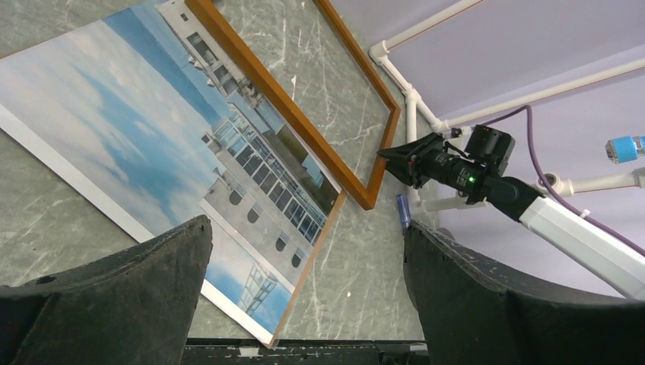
<question>Camera distance of the surface at (478, 80)? A rough figure will do. Tell me briefly.</question>
<answer>The surface at (478, 80) sits about 95 centimeters away.</answer>
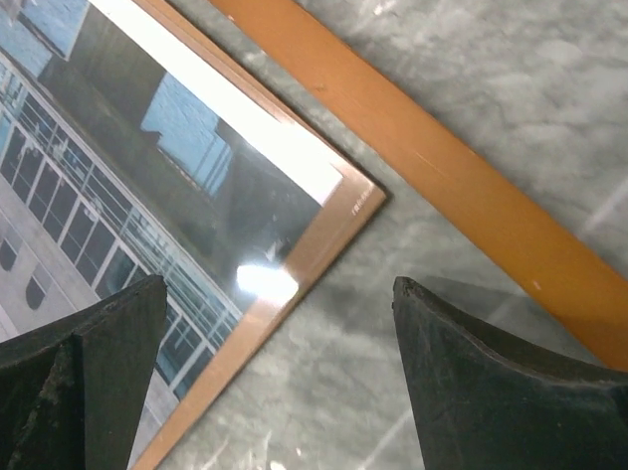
<question>Camera distance of the surface at (242, 257)? A rough figure will do. Tell me briefly.</question>
<answer>The surface at (242, 257) sits about 18 centimeters away.</answer>
